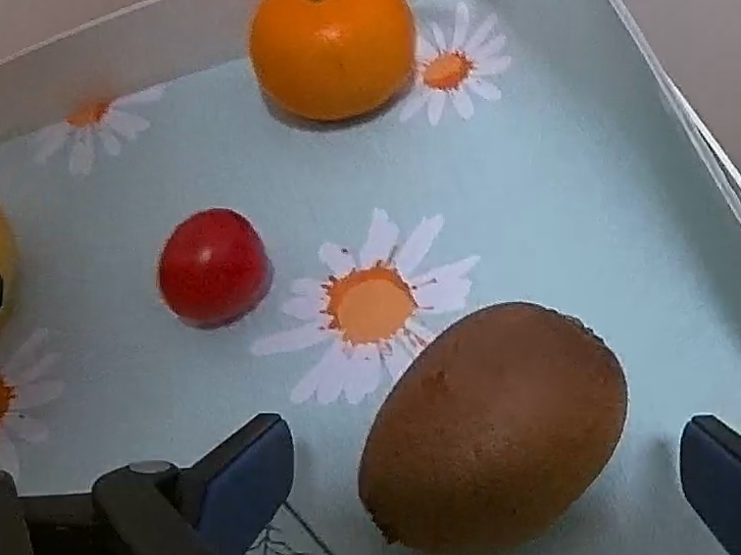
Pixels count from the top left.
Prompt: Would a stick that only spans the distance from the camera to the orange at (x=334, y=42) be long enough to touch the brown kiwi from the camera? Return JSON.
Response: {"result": "yes"}

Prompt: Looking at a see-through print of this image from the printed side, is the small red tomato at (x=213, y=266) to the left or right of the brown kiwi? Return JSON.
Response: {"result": "left"}

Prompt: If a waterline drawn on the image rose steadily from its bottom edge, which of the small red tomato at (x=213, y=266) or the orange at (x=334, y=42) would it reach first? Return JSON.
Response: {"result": "the small red tomato"}

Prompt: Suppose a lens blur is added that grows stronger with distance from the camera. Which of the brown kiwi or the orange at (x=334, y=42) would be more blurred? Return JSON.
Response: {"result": "the orange"}

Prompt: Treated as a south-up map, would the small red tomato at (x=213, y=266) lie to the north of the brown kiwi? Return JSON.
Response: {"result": "no"}

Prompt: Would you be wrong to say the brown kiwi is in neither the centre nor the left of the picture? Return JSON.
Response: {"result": "no"}

